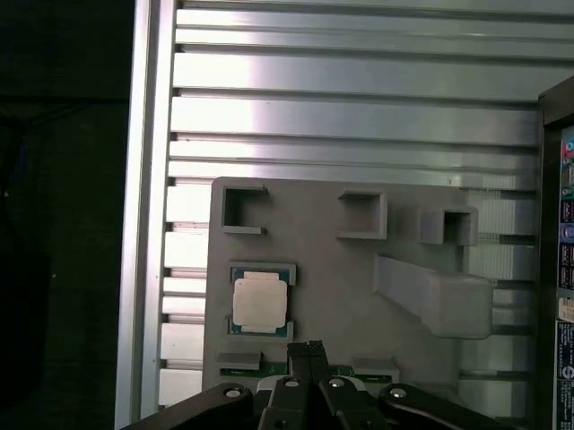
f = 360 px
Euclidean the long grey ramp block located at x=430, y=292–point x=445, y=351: 0.169m
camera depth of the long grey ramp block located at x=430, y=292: 0.170m
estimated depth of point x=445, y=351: 0.303m
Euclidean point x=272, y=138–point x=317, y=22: 0.112m
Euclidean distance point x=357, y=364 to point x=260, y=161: 0.190m
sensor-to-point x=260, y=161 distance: 0.315m
